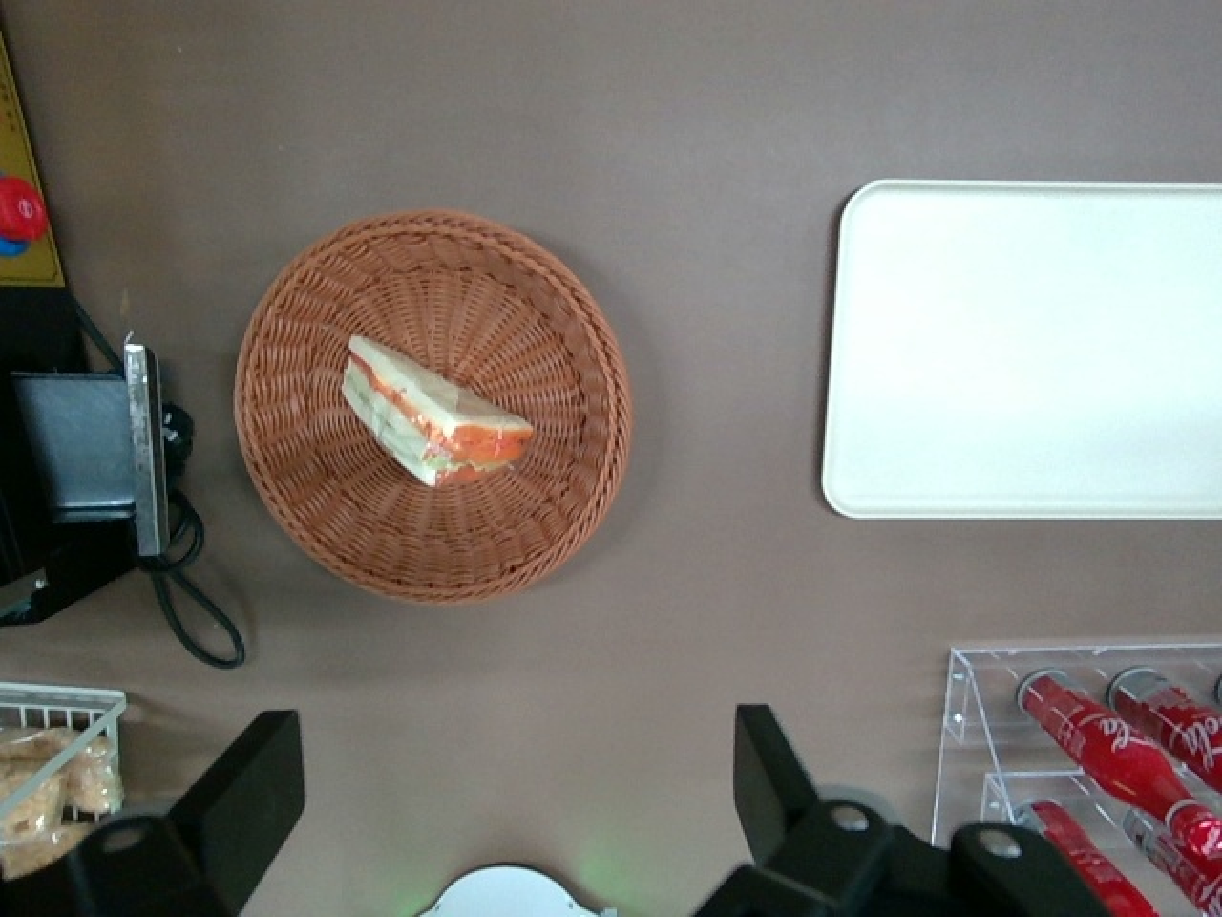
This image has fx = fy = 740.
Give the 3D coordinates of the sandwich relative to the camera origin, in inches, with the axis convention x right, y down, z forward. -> (-4.8, -1.5, 19.1)
